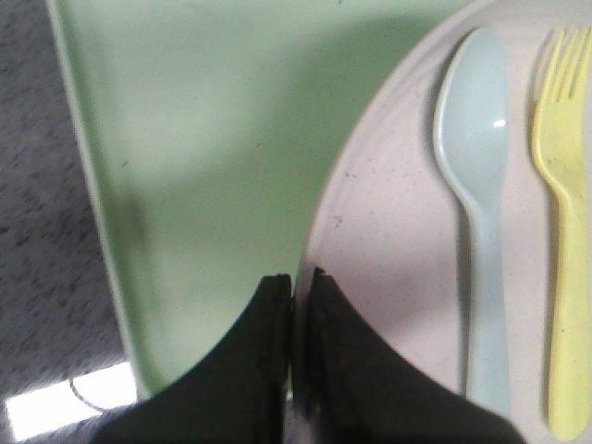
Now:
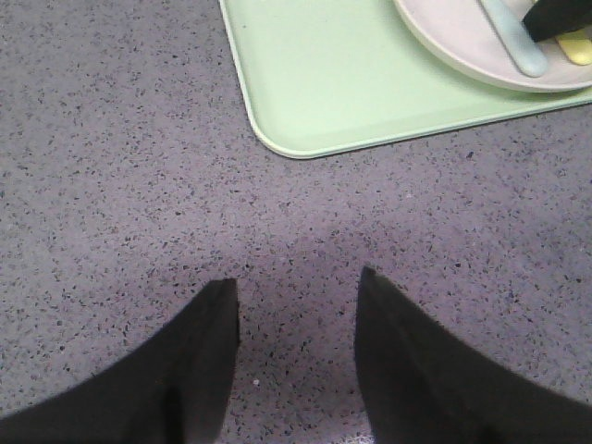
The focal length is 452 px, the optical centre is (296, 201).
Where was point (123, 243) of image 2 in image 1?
out of view
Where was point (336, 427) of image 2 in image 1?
out of view
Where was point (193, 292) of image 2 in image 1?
out of view
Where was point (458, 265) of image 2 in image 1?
out of view
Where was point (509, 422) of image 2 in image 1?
on the gripper
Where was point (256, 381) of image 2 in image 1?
out of view
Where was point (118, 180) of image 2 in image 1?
out of view
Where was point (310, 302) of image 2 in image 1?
out of view
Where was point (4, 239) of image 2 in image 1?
out of view
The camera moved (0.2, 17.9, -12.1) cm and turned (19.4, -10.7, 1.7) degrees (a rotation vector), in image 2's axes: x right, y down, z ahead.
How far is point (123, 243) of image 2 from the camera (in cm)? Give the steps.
Same point in image 1: out of view, so can't triangulate
Depth by eye: about 26.5 cm
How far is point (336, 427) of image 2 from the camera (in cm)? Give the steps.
Same point in image 1: out of view, so can't triangulate
Depth by eye: about 23.6 cm
